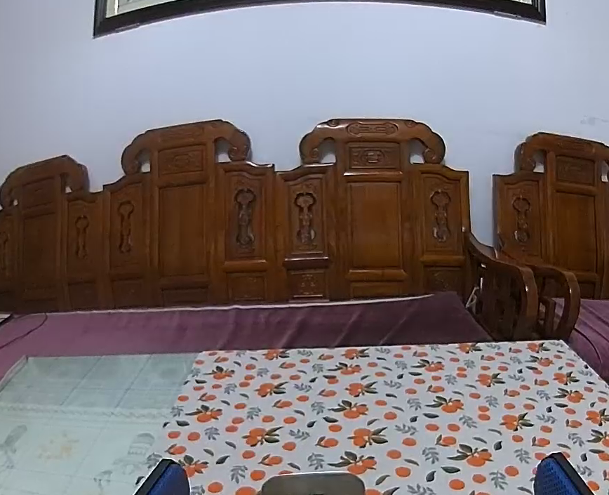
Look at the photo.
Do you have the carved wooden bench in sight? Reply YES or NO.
YES

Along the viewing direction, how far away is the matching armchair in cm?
146 centimeters

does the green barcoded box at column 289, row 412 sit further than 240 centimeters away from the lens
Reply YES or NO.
not found

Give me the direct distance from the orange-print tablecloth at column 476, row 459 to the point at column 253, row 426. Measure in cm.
35 centimeters

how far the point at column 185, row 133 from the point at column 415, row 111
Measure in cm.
86 centimeters

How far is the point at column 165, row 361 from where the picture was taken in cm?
90 centimeters

